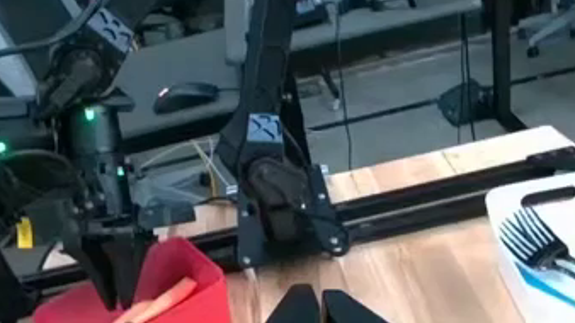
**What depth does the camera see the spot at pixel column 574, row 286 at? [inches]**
20.0in.

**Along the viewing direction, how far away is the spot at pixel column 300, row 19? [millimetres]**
1043mm.

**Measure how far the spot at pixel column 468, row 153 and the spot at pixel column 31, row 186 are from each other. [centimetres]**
58.1cm.

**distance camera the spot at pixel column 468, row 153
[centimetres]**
80.0cm.

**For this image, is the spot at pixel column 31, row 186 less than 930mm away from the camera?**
Yep.

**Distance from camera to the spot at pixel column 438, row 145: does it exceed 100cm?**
Yep.

